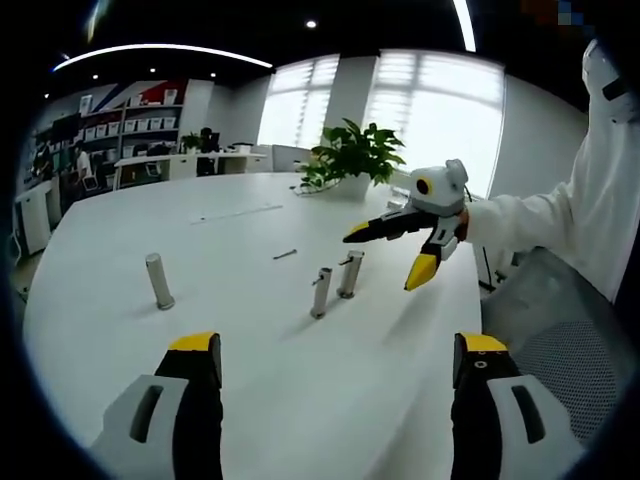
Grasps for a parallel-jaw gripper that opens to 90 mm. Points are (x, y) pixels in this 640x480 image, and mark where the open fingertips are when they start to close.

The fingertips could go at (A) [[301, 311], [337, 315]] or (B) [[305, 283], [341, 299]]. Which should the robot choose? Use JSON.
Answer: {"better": "B", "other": "misses"}

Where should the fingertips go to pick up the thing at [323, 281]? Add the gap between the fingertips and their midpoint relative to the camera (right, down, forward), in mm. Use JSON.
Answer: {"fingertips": [[309, 286], [327, 303]], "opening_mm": 33, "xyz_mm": [-17, 58, 227]}

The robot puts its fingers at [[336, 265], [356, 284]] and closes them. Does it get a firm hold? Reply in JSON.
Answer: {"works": true}

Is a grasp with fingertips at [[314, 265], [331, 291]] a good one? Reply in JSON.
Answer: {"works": false, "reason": "slips"}

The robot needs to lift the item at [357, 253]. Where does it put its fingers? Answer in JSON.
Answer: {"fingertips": [[336, 265], [357, 284]]}

